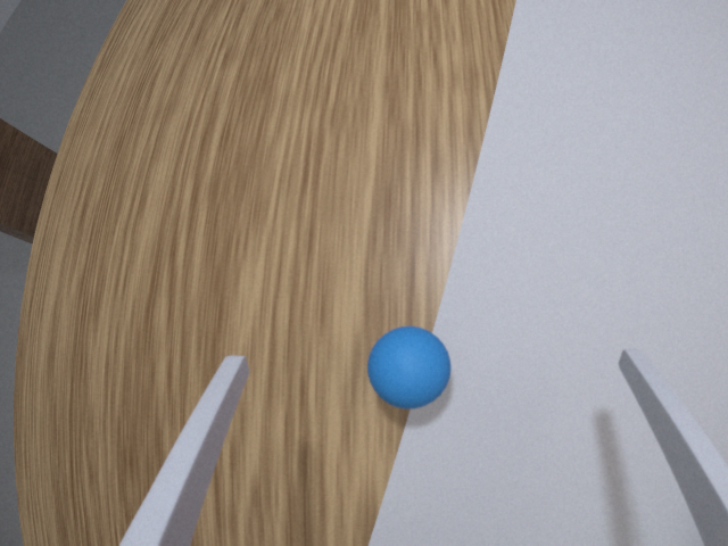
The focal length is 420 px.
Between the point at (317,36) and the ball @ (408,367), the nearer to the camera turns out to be the ball @ (408,367).
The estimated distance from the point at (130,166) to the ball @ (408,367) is 23.9 cm.
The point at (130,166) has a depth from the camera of 25.9 cm.
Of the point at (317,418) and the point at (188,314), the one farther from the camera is the point at (188,314).
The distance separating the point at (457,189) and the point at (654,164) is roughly 9.7 cm.
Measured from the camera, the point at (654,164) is 16.0 cm away.
